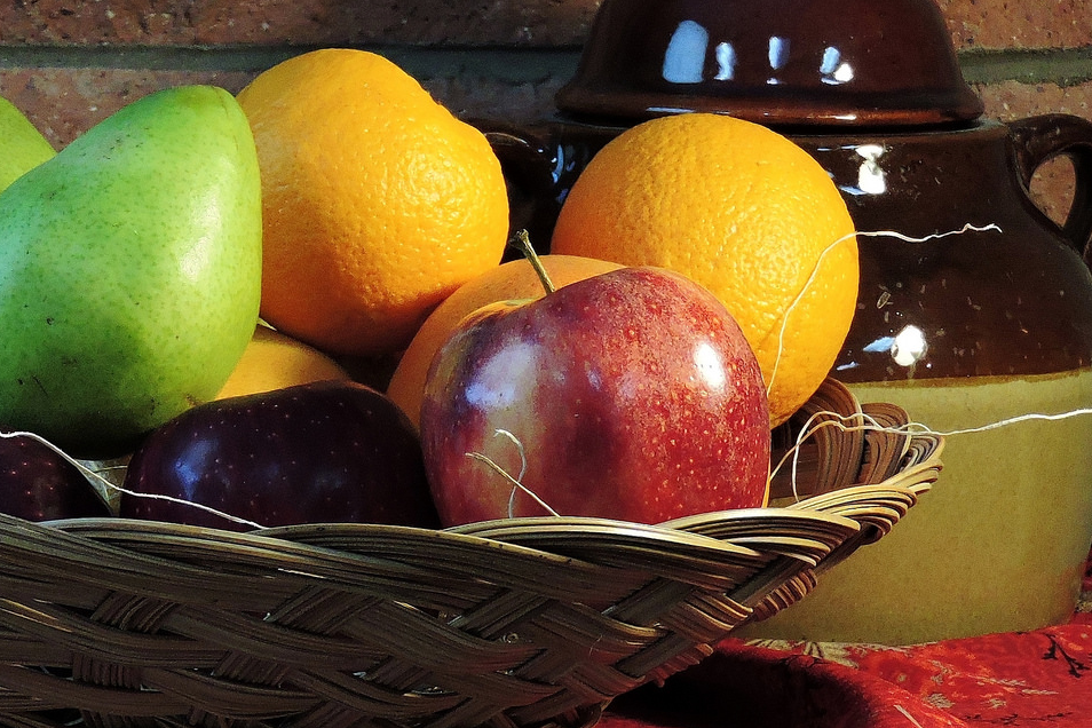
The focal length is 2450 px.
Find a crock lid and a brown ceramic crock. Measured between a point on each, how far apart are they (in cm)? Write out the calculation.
Crock lid: at (773, 18), depth ~ 68.3 cm
Brown ceramic crock: at (924, 281), depth ~ 66.2 cm
Difference in the image plane ~ 8.2 cm
Depth difference = 68.3 - 66.2 = 2.1 cm
Straight-line distance = sqrt(difference in the image plane**2 + depth difference**2) = sqrt(8.2**2 + 2.1**2) = 8.5 cm
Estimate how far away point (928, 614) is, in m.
0.666
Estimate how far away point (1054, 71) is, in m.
0.837
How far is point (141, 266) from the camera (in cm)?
56.2
